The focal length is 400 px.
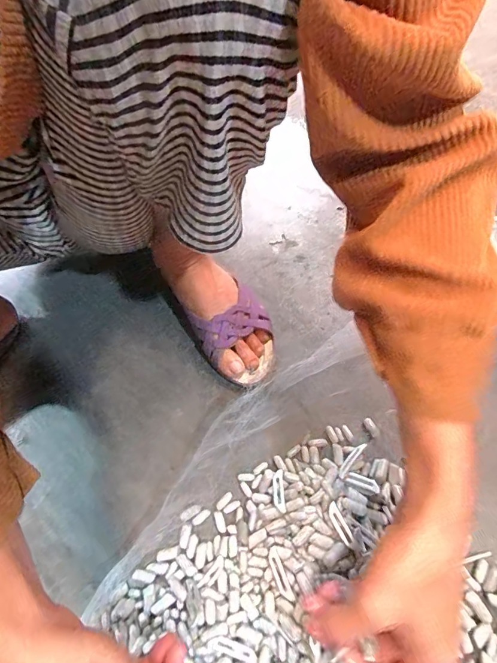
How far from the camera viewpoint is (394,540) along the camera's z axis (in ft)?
0.759

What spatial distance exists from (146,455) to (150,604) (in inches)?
5.11

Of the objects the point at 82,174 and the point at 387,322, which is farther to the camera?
the point at 82,174

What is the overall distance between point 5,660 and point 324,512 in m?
0.242

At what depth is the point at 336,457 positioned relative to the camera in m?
0.388

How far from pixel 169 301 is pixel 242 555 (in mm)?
297

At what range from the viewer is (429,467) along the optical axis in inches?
9.02

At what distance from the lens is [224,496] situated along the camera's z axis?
0.377 m

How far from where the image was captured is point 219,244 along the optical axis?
0.907 feet

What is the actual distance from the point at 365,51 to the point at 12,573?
1.048 feet

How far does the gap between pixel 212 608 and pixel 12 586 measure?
160 mm

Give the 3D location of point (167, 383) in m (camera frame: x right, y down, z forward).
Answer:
(-0.091, 0.059, 0.454)

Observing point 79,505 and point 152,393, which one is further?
point 152,393

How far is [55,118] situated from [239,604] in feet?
1.244

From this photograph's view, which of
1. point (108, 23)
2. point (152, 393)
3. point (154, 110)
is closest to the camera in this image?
point (108, 23)

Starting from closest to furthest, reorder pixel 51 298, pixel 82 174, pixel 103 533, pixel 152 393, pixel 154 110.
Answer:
1. pixel 154 110
2. pixel 82 174
3. pixel 103 533
4. pixel 152 393
5. pixel 51 298

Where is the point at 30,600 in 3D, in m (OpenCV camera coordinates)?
(-0.126, 0.155, 0.231)

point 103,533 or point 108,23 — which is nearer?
point 108,23

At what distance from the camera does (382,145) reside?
0.200 m

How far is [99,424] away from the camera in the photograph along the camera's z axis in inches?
17.08

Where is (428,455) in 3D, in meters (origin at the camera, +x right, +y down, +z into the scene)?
(0.104, 0.071, 0.231)

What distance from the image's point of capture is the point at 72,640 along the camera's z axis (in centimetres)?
22.7

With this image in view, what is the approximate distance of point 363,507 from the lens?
35.3 centimetres
